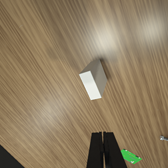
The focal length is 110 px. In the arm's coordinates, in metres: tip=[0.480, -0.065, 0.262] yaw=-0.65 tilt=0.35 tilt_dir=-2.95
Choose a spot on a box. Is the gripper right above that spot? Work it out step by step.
Box: pixel (94, 79)
Spot straight below the gripper: (117, 61)
Offset right in the image ≈ -0.041 m
Offset up in the image ≈ -0.015 m
Image right, in the arm's axes = (cos(yaw), sin(yaw)) = (cos(-0.65), sin(-0.65)) = (0.796, -0.605)
Image up, in the arm's axes = (-sin(yaw), cos(yaw)) = (0.605, 0.796)
Move = offset right · image right + offset up · image up = -0.041 · (0.796, -0.605) + (-0.015) · (0.605, 0.796) = (-0.042, 0.013) m
Goal = tip + move = (0.480, -0.065) + (-0.042, 0.013) = (0.438, -0.052) m
Length of the move = √((-0.042)² + 0.013²) = 0.044 m
Lined up (within 0.02 m)? 0.044 ≥ 0.02, so no
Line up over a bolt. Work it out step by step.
Bolt: pixel (165, 138)
Spot straight below the gripper: (117, 61)
Offset right in the image ≈ 0.173 m
Offset up in the image ≈ -0.244 m
Image right, in the arm's axes = (cos(yaw), sin(yaw)) = (cos(-0.65), sin(-0.65)) = (0.796, -0.605)
Image up, in the arm's axes = (-sin(yaw), cos(yaw)) = (0.605, 0.796)
Move = offset right · image right + offset up · image up = 0.173 · (0.796, -0.605) + (-0.244) · (0.605, 0.796) = (-0.010, -0.299) m
Goal = tip + move = (0.480, -0.065) + (-0.010, -0.299) = (0.470, -0.364) m
Length of the move = √((-0.010)² + (-0.299)²) = 0.299 m
Lined up already (within 0.02 m)? 0.299 ≥ 0.02, so no
